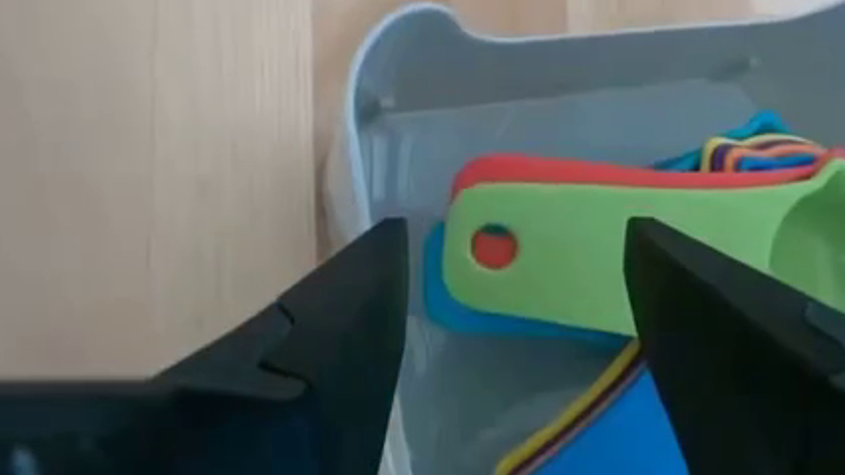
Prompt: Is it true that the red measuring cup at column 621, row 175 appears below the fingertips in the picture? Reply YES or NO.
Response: NO

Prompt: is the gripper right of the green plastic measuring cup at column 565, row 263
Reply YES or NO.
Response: NO

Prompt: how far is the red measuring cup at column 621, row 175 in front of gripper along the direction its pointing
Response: around 1.9 inches

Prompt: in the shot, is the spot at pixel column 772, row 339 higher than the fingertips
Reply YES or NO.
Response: NO

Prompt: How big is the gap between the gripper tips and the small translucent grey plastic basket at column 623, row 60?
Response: around 4.6 inches

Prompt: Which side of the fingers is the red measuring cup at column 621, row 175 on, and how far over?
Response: 1.1 inches to the right

